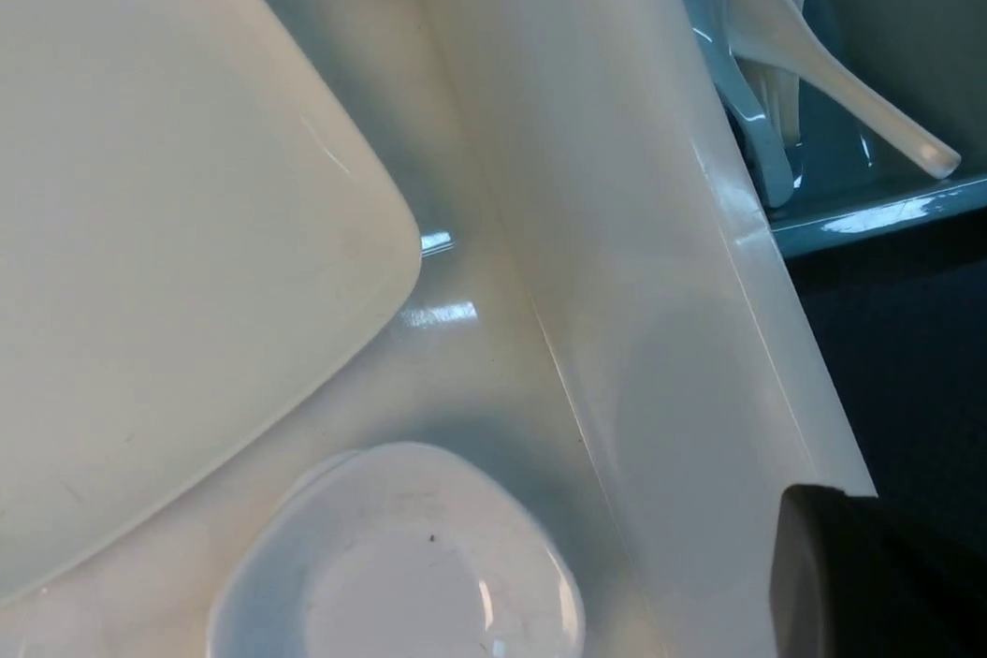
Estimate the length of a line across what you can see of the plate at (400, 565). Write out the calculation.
Physical size ≈ 11.4 cm
Opposite edges: (250, 550), (555, 550)
Apparent size = 555 - 250 = 305 px
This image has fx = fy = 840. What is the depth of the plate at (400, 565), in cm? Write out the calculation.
Depth = focal length × physical size / apparent size = 840 × 11.4 / 305 = 31.4 cm
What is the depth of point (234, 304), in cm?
34.2
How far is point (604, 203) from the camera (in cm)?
31.1
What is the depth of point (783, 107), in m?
0.437
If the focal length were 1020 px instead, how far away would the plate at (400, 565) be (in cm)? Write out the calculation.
Depth = focal length × physical size / apparent size = 1020 × 11.4 / 305 = 38.1 cm
